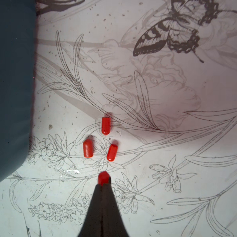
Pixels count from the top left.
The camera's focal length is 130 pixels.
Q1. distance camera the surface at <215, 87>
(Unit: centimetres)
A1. Around 14.0 cm.

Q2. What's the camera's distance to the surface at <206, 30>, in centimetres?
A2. Around 13.5 cm.

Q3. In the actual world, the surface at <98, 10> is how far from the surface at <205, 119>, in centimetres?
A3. Around 15.3 cm.

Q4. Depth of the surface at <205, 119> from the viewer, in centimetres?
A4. Around 14.5 cm.

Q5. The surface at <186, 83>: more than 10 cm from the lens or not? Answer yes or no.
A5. Yes.

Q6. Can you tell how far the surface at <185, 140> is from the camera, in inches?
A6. Around 5.9 in.

